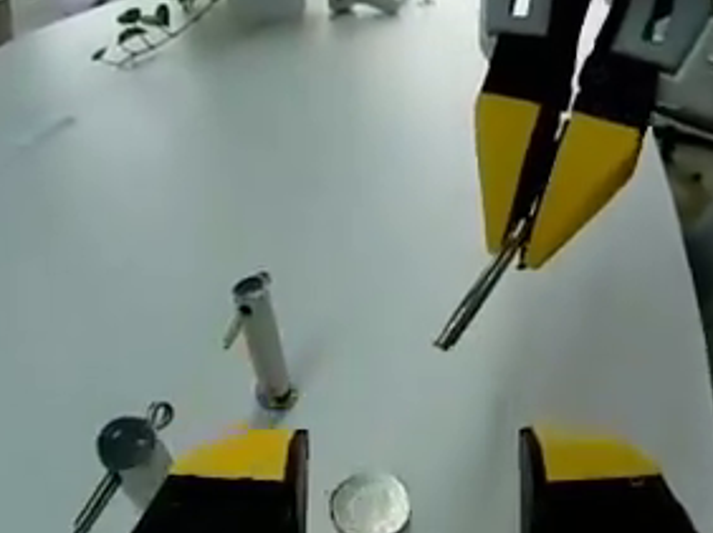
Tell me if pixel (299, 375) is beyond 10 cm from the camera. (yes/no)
yes
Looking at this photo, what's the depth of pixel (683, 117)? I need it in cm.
119.6 cm.
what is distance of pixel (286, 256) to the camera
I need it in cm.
Estimated at 30.8 cm.
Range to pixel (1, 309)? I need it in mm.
It's about 270 mm away.
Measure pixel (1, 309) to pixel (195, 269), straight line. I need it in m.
Straight line: 0.128 m.
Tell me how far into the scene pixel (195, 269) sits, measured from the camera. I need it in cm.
About 30.0 cm from the camera.
